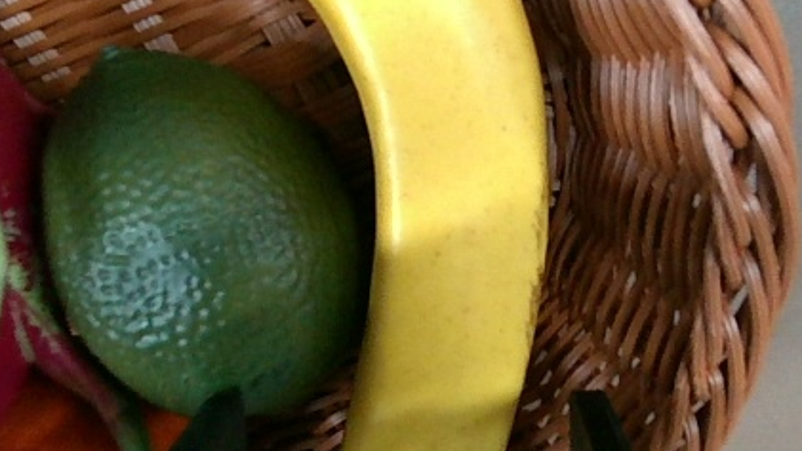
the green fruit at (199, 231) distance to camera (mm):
136
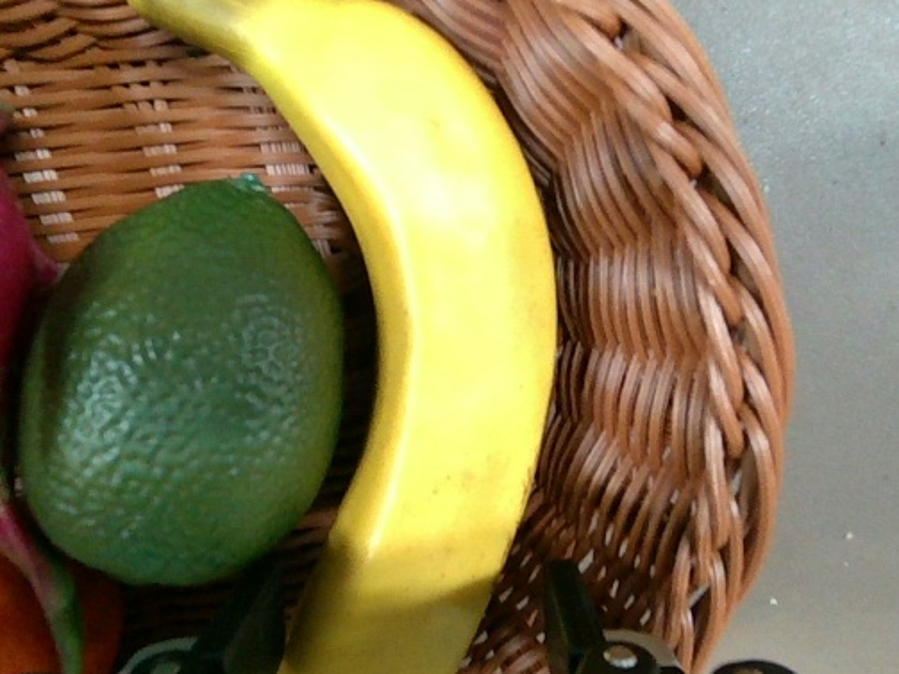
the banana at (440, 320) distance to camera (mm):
134
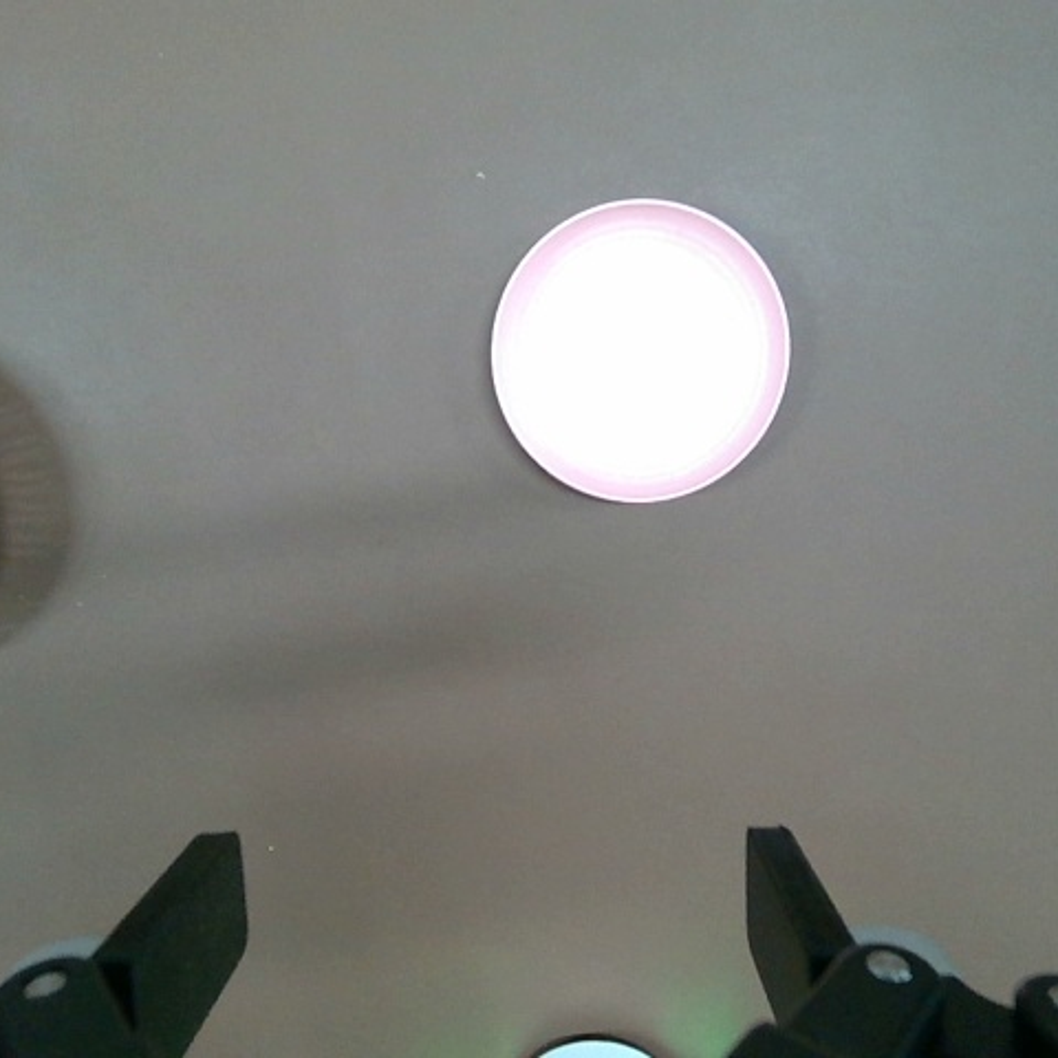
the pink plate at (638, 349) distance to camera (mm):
575
